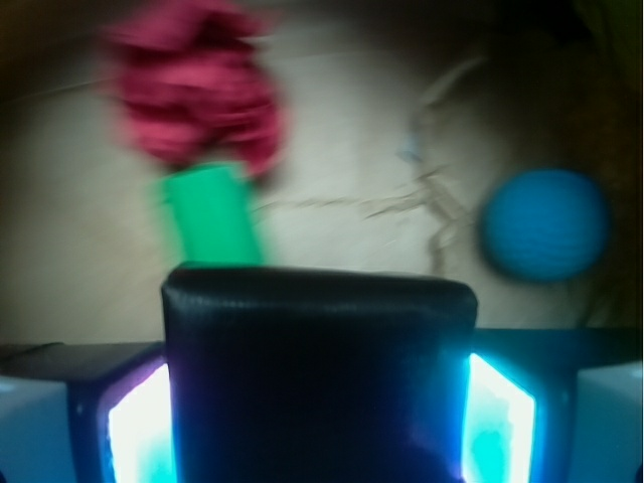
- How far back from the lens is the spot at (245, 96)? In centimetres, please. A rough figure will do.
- 12 cm
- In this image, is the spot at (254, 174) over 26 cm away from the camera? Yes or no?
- No
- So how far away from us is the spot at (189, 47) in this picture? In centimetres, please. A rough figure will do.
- 11 cm
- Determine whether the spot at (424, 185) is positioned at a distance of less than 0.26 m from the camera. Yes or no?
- Yes
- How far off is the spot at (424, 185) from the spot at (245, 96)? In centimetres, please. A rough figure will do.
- 8 cm
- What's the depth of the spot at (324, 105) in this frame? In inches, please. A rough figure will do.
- 5 in
